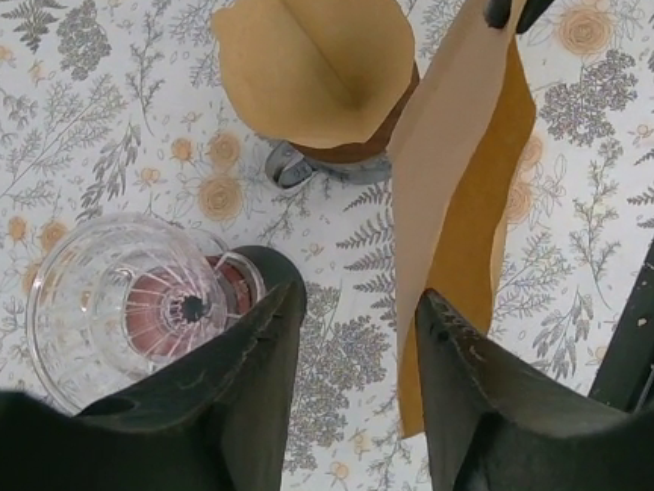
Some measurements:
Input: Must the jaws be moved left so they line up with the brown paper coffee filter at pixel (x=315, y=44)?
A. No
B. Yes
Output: B.
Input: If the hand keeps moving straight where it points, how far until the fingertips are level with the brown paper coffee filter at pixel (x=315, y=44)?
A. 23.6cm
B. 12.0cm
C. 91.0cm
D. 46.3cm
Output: A.
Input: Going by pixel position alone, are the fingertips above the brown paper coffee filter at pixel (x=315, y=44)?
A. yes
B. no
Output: B.
